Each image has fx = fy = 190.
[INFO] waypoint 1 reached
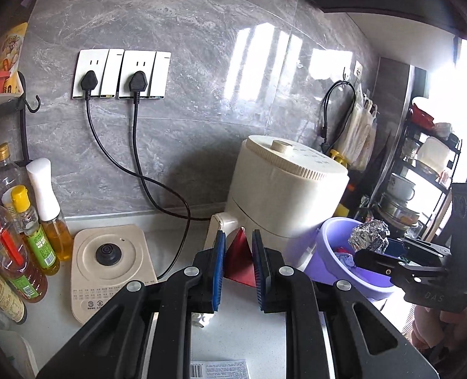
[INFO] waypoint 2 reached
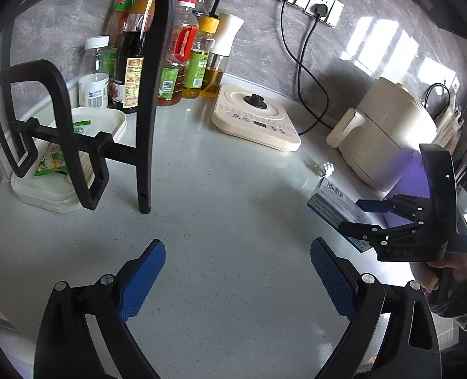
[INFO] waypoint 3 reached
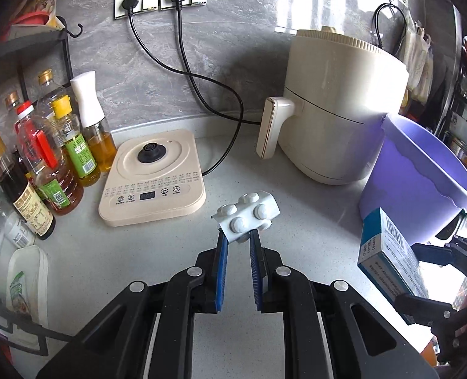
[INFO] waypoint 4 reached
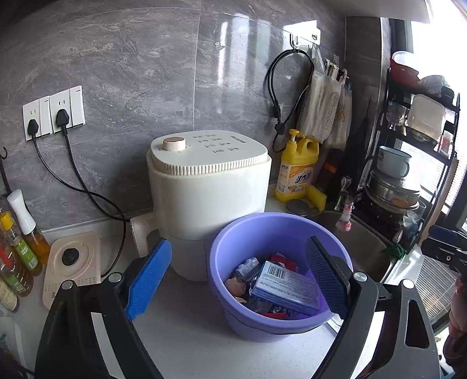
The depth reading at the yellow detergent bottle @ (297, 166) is 56.4 centimeters.
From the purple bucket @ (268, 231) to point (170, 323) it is 25.0 centimeters.
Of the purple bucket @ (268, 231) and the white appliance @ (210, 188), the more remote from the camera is the purple bucket.
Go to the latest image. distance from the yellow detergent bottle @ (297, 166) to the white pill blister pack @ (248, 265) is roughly 36.4 centimeters
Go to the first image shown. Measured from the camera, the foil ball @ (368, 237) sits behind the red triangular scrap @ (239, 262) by 3.0 centimeters.
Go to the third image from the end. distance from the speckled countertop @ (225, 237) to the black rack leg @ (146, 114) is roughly 13.4 centimeters
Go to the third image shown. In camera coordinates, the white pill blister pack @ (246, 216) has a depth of 12.2 centimeters.
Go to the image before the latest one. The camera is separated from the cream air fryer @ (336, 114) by 22.6 centimeters.
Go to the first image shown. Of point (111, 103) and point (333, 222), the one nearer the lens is point (111, 103).
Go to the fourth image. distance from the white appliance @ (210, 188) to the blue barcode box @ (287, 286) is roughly 18.4 centimeters
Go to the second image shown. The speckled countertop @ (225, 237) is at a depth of 18.5 centimeters.
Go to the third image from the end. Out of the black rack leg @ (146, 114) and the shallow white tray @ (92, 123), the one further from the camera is the shallow white tray.
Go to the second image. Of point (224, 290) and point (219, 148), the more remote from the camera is point (219, 148).
